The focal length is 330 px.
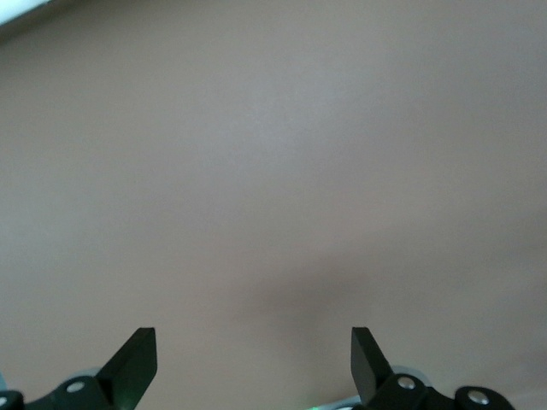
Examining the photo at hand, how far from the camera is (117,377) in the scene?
0.375ft

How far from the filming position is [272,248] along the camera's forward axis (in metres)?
0.602

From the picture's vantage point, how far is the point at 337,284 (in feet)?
1.970

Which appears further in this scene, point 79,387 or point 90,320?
point 90,320

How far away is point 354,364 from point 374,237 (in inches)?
18.09

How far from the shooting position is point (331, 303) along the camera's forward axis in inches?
23.88

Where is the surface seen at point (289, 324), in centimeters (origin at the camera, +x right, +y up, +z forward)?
(2.5, -21.7, 62.1)

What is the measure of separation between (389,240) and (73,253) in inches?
23.44

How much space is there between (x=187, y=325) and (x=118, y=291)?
0.489 feet

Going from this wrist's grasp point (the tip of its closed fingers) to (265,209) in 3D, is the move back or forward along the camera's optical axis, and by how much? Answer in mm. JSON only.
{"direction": "forward", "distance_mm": 431}

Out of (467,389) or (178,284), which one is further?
(178,284)

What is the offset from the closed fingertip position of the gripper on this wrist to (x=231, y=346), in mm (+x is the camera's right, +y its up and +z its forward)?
(-76, -203, 472)

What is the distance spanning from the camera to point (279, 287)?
611mm

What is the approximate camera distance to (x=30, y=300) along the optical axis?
25.92 inches

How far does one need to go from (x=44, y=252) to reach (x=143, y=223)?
21.5cm

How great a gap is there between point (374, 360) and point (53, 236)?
695 mm

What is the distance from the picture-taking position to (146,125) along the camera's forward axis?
0.595m

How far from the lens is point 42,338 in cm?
66.9

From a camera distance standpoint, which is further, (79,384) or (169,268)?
(169,268)

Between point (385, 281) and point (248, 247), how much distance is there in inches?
10.04

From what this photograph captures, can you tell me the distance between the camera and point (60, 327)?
66.0cm

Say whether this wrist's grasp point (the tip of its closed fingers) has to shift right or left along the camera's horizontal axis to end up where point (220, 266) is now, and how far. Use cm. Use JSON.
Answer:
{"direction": "left", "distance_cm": 9.2}

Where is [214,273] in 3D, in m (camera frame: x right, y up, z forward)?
(-0.116, -0.121, 0.617)

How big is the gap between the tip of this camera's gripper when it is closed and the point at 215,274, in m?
0.469

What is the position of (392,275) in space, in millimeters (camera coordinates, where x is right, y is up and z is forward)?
(208, -119, 589)
